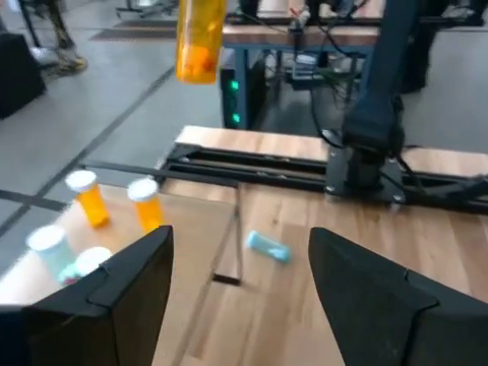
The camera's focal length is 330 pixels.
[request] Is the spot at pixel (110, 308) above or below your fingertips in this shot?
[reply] below
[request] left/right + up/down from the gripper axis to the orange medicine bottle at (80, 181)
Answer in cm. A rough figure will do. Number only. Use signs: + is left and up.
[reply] 15, -5
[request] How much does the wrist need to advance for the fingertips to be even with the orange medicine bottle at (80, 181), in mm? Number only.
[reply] 215
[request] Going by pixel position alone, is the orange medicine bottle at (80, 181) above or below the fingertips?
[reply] above
